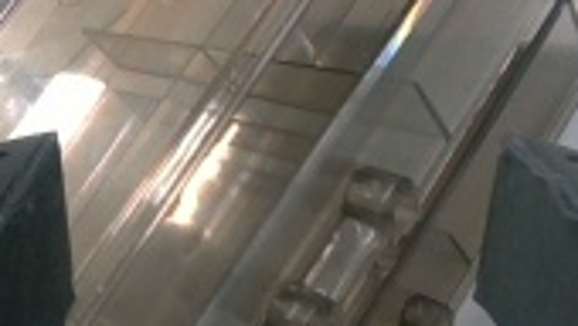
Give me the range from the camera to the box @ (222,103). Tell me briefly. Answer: Along the camera's viewing axis, the box @ (222,103) is 14.3 cm out.
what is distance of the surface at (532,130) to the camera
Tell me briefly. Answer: Measured from the camera, the surface at (532,130) is 21.7 cm away.
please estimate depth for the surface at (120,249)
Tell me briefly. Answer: Along the camera's viewing axis, the surface at (120,249) is 13.1 cm out.
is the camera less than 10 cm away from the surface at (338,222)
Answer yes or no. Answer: no
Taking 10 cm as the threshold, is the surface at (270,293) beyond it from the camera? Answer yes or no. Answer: yes
